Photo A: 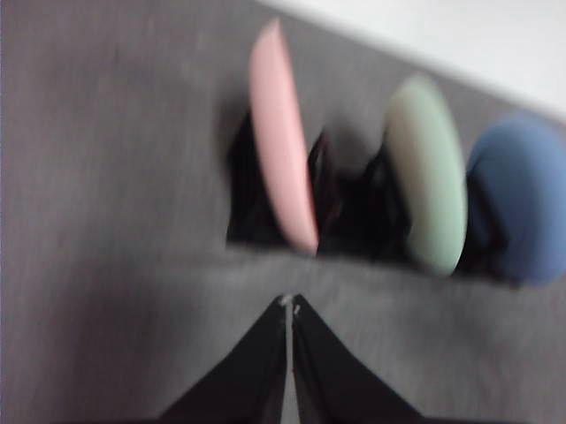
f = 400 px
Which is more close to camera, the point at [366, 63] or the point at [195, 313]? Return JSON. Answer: {"answer": "point at [195, 313]"}
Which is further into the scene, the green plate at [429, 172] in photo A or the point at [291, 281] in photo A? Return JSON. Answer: {"answer": "point at [291, 281] in photo A"}
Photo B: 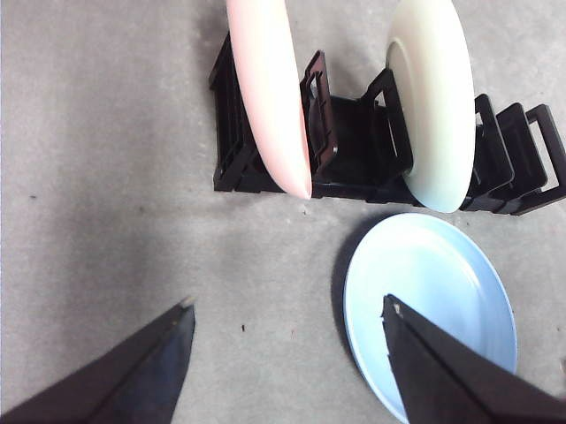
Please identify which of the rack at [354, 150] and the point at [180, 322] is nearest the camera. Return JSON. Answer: {"answer": "point at [180, 322]"}
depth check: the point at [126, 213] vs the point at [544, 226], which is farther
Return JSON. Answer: {"answer": "point at [544, 226]"}
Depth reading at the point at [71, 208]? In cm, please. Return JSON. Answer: {"answer_cm": 29.6}
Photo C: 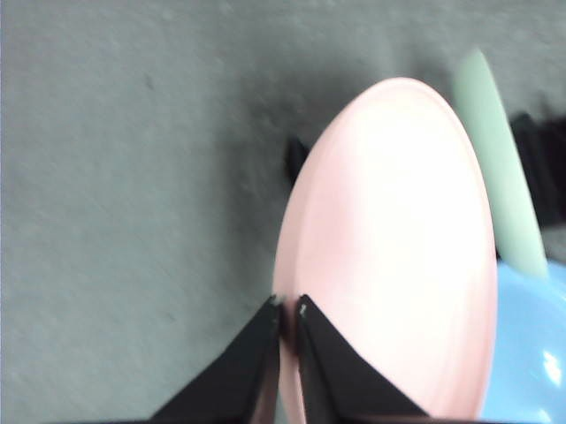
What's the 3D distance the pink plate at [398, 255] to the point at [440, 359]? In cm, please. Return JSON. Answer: {"answer_cm": 6.7}
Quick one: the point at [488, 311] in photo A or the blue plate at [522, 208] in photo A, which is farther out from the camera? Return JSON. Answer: {"answer": "point at [488, 311] in photo A"}
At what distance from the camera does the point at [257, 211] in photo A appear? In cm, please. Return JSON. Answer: {"answer_cm": 33.2}
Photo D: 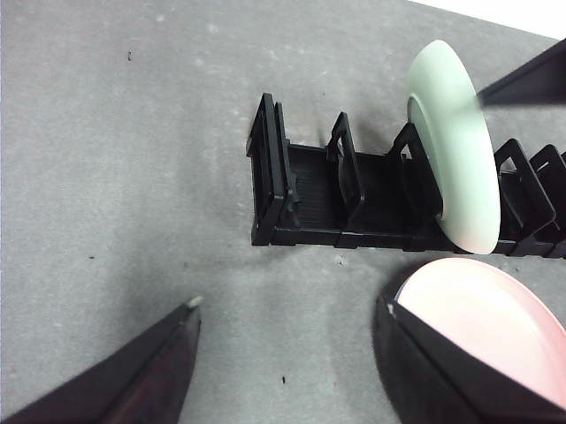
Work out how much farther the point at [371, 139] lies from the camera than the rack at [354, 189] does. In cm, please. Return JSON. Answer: {"answer_cm": 14.4}
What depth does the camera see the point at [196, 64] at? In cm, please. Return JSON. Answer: {"answer_cm": 47.8}
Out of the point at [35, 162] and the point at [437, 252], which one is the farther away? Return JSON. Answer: {"answer": "point at [437, 252]"}
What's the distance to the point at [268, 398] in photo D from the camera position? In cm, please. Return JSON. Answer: {"answer_cm": 30.6}
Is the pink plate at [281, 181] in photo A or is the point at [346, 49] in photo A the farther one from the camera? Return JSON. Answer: {"answer": "point at [346, 49] in photo A"}
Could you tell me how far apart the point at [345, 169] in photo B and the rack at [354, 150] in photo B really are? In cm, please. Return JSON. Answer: {"answer_cm": 2.9}
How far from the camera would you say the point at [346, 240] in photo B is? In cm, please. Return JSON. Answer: {"answer_cm": 39.3}
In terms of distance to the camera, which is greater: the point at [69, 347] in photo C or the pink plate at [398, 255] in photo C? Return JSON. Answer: {"answer": "point at [69, 347] in photo C"}
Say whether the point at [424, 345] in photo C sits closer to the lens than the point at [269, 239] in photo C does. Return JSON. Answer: {"answer": true}
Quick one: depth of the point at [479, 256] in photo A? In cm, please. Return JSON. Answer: {"answer_cm": 46.9}
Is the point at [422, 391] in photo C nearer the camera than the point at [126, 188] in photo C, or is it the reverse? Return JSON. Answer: {"answer": "point at [422, 391] in photo C"}
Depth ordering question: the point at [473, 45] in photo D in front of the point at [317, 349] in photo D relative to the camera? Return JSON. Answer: {"answer": false}
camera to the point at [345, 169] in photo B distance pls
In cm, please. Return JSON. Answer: {"answer_cm": 40.6}
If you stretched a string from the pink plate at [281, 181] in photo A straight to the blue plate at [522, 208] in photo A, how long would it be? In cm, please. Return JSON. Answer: {"answer_cm": 27.4}
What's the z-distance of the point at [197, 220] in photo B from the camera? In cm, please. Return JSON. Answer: {"answer_cm": 33.4}
